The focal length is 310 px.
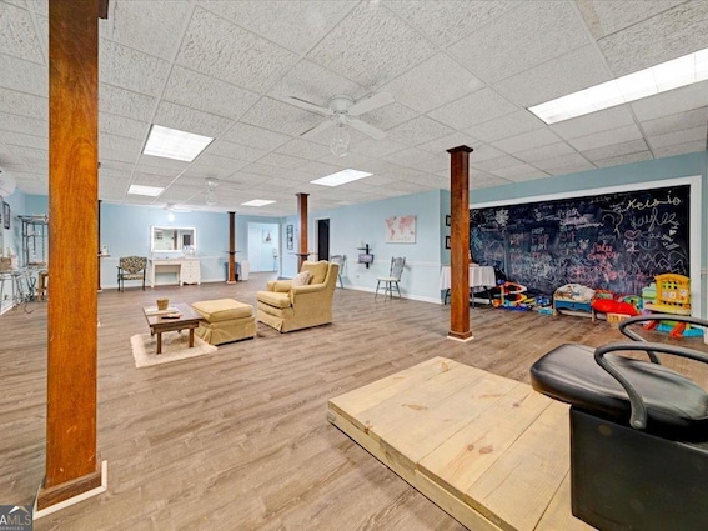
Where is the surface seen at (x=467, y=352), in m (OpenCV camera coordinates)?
(1.26, 0.97, 3.42)

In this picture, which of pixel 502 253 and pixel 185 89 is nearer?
pixel 185 89

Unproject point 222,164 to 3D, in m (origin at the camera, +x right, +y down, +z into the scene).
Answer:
(-2.01, -1.55, 4.73)

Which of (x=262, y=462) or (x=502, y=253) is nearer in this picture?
(x=262, y=462)

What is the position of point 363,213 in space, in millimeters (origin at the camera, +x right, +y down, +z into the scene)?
(278, -1456, 8546)

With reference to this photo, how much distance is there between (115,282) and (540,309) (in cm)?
1086

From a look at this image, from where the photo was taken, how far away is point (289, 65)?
2.21m

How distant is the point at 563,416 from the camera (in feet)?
6.34

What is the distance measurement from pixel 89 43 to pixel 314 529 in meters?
2.35

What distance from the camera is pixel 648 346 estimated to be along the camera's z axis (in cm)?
114

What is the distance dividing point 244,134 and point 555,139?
3676mm

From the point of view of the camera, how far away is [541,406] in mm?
2064

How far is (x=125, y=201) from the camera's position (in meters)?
8.30

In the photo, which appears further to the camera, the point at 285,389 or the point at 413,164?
the point at 413,164

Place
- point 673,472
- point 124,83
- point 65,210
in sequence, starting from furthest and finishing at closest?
point 124,83 > point 65,210 > point 673,472

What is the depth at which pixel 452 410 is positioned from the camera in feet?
6.60

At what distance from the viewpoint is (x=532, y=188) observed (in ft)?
19.4

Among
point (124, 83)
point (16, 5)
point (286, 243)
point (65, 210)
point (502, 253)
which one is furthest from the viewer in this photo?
point (286, 243)

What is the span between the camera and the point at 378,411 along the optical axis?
197 cm

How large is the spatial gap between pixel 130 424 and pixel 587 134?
5132 mm

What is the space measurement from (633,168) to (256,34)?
5.73 meters

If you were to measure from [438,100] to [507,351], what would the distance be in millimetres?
2704

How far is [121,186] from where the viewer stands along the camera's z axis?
6299mm
